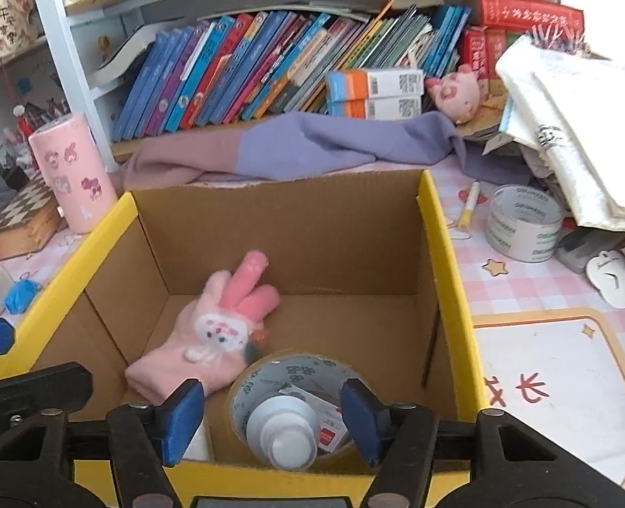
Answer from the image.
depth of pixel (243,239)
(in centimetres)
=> Approximately 32.1 centimetres.
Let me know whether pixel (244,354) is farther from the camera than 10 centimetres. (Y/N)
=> Y.
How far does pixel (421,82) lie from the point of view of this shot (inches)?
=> Approximately 22.1 inches.
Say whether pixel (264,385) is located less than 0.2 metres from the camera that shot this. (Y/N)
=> N.
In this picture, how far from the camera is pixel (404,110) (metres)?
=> Approximately 0.585 metres.
